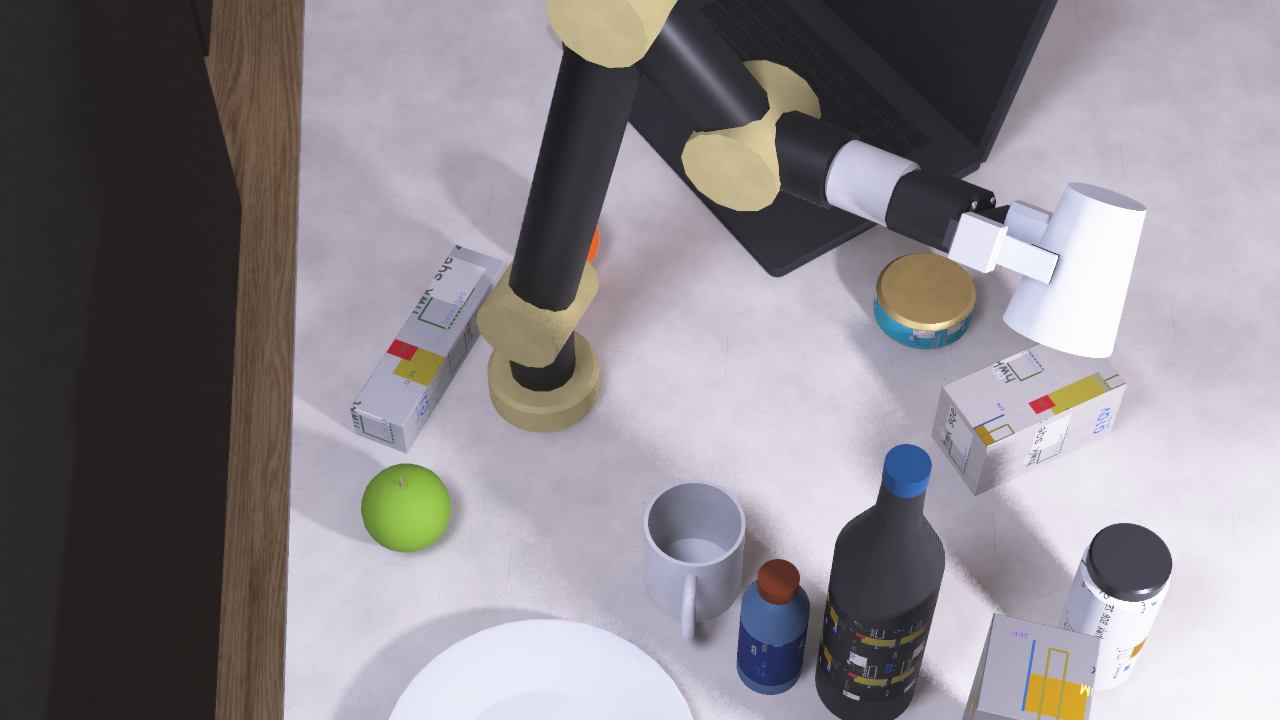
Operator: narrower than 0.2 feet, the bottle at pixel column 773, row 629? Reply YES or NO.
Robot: YES
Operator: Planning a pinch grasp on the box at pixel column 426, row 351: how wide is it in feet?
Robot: Best guess: 0.2 feet.
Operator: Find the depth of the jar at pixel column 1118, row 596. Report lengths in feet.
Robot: Approximately 4.4 feet.
